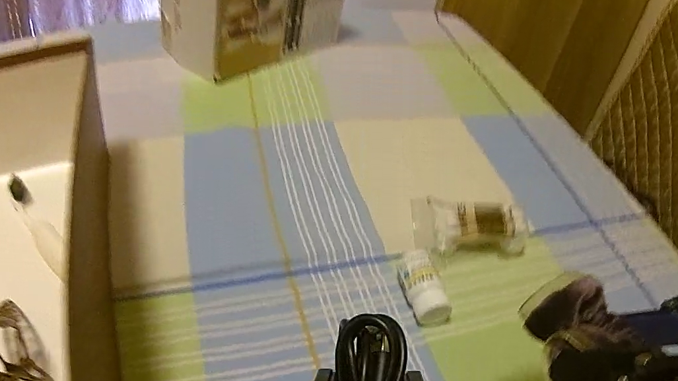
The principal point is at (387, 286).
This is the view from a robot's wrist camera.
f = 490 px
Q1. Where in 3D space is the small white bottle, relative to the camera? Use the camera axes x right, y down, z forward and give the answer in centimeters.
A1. 3.4, 1.7, 33.3

